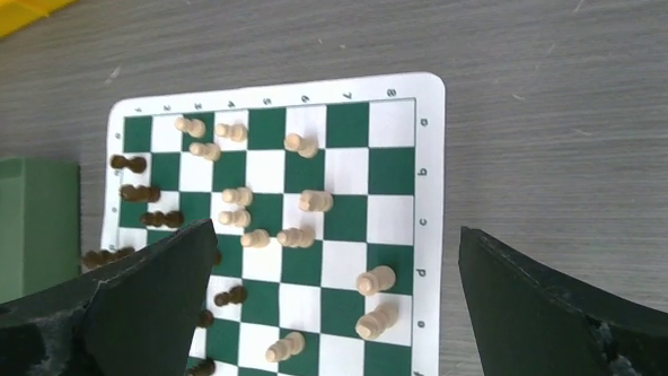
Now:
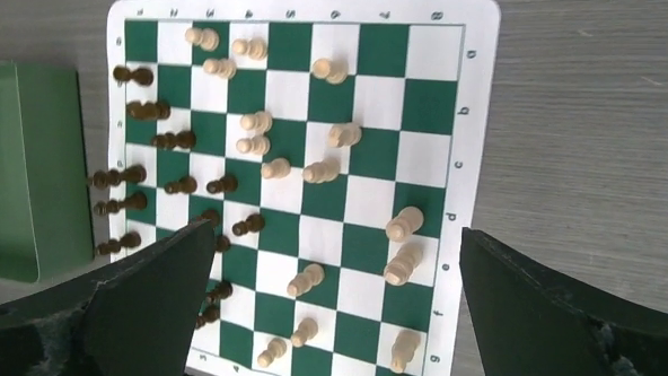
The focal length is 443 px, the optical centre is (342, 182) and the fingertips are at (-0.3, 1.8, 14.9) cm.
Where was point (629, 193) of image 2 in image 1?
[581, 235]
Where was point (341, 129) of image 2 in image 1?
[311, 194]
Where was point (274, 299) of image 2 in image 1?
[257, 374]
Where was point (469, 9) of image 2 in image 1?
[418, 85]
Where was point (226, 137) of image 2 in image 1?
[210, 214]
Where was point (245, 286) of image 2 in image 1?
[228, 362]
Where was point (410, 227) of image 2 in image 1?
[378, 281]
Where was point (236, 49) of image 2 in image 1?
[219, 132]
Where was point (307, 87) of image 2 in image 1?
[283, 163]
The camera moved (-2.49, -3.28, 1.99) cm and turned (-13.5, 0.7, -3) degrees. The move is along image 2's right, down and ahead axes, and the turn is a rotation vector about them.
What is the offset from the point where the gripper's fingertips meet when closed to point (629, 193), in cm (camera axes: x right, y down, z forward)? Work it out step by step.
Match in image 1: (581, 235)
Lens distortion: small
Without the rotation = (581, 235) rotated by (13.5, -0.7, 3) degrees = (573, 142)
Shift in x = 573 - 629 = -56 px
Pixels from centre = 573 - 342 = 231 px
Depth = (focal length * move right - pixels from centre * move ahead) / shift = (443 * (-2.49) - 231 * 1.99) / (-56) = (-1103.07 - 459.69) / (-56) = -1562.76 / (-56) = 27.9 cm
Right of the camera: about 18.3 cm
Down from the camera: about 0.7 cm
From the fingertips = (right, down, depth) - fingertips = (18.3, 0.7, 27.9) - (-0.3, 1.8, 14.9) = (18.6, -1.1, 13.0) cm
Between the fingers? no
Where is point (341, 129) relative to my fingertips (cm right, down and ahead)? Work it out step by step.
Match in image 1: (311, 194)
Lens distortion: small
Without the rotation = (311, 194) rotated by (13.5, -0.7, 3) degrees = (307, 86)
Shift in y = 86 - 129 = -43 px
Pixels from centre = 86 - 182 = -96 px
Depth = (focal length * move down - pixels from centre * move ahead) / shift = (443 * (-3.28) - (-96) * 1.99) / (-43) = (-1453.04 - (-191.04)) / (-43) = -1262 / (-43) = 29.3 cm
Right of the camera = (x - centre x) * depth / focal length = (341 - 342) * 29.3 / 443 = -0.1 cm
Down from the camera = (y - centre y) * depth / focal length = (129 - 182) * 29.3 / 443 = -3.5 cm
From the fingertips = (right, down, depth) - fingertips = (-0.1, -3.5, 29.3) - (-0.3, 1.8, 14.9) = (0.2, -5.3, 14.4) cm
Between the fingers? no
